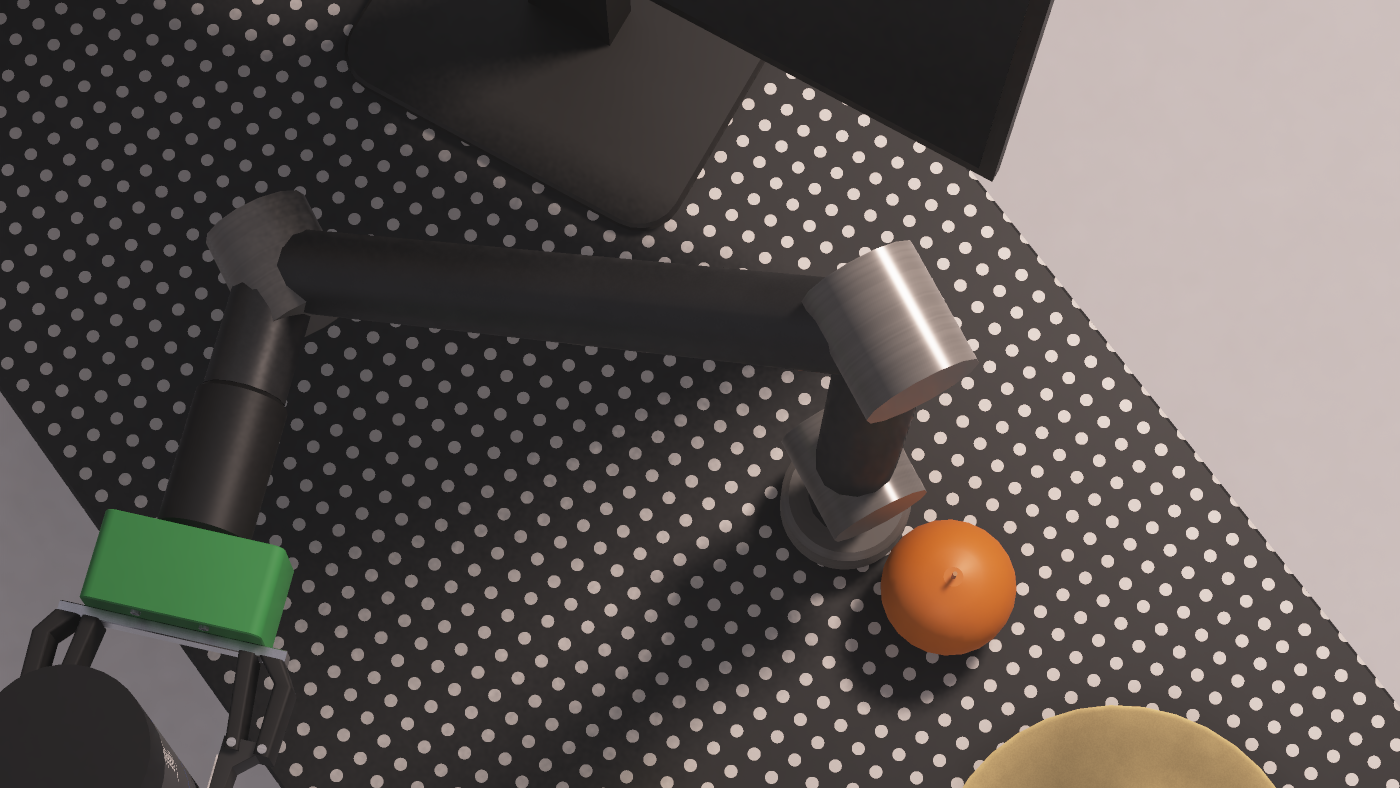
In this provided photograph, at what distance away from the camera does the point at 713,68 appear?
1707 millimetres

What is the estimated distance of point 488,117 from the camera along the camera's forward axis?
1700 millimetres

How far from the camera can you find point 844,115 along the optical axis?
5.612 feet

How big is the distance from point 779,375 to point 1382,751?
39.6 centimetres

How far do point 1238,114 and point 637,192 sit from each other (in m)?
0.881

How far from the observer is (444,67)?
5.600 feet

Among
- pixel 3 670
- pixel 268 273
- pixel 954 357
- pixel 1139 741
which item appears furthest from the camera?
pixel 3 670

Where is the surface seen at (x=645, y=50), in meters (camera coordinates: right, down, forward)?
(-0.032, -0.200, 1.709)

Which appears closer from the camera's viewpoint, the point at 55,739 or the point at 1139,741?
the point at 55,739

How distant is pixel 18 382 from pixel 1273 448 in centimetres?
109.0

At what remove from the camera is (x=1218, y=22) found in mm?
2438

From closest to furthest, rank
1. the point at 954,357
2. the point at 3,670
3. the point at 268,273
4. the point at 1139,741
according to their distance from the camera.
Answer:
the point at 954,357 < the point at 268,273 < the point at 1139,741 < the point at 3,670

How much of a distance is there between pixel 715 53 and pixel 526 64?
0.362 ft

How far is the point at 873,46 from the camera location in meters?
1.451

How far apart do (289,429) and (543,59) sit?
26.1cm

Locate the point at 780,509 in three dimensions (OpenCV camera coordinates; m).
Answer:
(0.045, 0.065, 1.648)

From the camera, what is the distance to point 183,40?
1.721 meters

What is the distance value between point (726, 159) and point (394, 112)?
196mm

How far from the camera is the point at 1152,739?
1614 mm

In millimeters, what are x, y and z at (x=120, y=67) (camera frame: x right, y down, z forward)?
(-339, -191, 1717)

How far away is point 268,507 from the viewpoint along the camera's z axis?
5.437 feet

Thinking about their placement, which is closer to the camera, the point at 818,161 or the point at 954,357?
the point at 954,357

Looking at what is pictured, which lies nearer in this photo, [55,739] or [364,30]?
[55,739]
